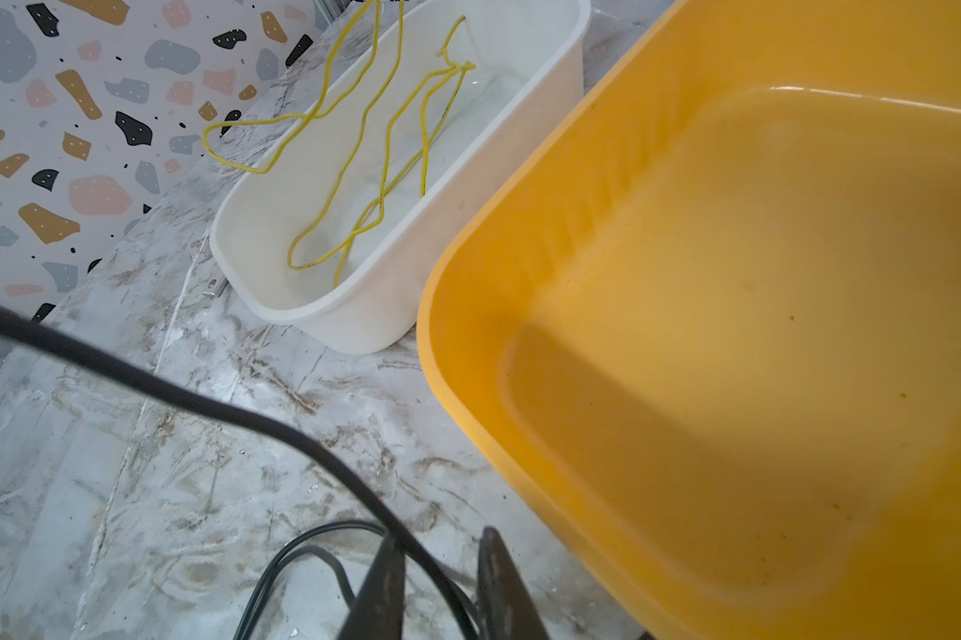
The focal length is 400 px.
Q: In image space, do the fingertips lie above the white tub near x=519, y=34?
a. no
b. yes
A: a. no
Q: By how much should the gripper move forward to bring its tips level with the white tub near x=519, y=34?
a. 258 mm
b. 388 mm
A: a. 258 mm
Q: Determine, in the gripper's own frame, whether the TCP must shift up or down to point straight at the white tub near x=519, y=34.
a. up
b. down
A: a. up
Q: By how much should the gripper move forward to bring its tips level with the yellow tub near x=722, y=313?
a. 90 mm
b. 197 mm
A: a. 90 mm
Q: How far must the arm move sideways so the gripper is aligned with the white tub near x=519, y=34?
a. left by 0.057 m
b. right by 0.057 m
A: b. right by 0.057 m
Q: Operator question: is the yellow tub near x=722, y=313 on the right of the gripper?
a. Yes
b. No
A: a. Yes
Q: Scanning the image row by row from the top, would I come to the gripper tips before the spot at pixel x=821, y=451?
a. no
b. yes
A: a. no
